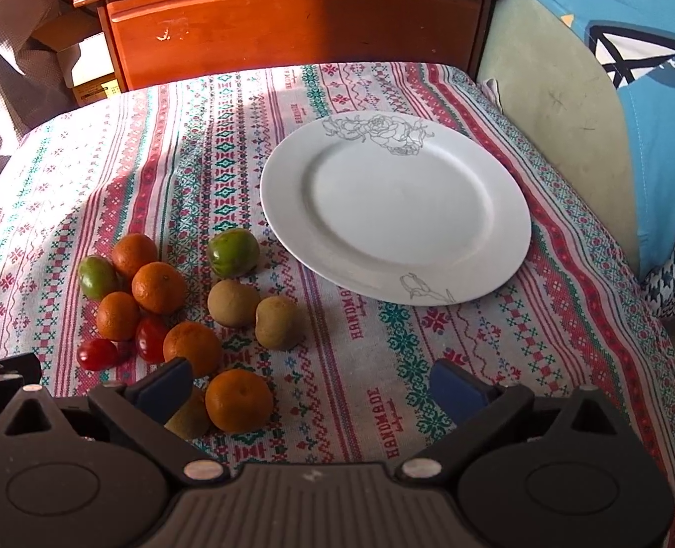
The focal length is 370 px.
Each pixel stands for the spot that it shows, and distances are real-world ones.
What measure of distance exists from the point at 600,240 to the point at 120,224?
1.253 ft

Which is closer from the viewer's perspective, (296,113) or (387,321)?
(387,321)

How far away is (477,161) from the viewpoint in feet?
0.961

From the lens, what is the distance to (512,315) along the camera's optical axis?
0.221 m

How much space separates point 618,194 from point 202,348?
0.330m

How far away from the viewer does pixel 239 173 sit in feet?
0.920

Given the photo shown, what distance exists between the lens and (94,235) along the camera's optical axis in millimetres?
241

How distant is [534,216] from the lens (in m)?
0.268

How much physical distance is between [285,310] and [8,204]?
31.5cm

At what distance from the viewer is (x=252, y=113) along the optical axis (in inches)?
12.80

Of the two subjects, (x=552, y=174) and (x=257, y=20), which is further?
(x=257, y=20)

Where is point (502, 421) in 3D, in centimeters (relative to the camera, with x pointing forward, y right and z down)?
(7.0, 3.6, 3.2)

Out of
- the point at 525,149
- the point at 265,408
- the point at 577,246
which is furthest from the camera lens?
the point at 525,149

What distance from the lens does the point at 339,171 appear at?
0.928ft

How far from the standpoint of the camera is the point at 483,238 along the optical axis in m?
0.249

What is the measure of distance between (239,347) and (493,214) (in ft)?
0.667

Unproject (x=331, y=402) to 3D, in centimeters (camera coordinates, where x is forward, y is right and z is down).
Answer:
(18.5, -0.2, 6.7)

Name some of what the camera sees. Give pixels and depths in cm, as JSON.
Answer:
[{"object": "plate", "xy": [491, 258], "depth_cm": 23.3}, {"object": "wooden cabinet", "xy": [297, 34], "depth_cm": 34.6}, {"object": "kiwi", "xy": [187, 418], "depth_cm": 15.9}, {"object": "orange", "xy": [239, 400], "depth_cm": 16.0}]
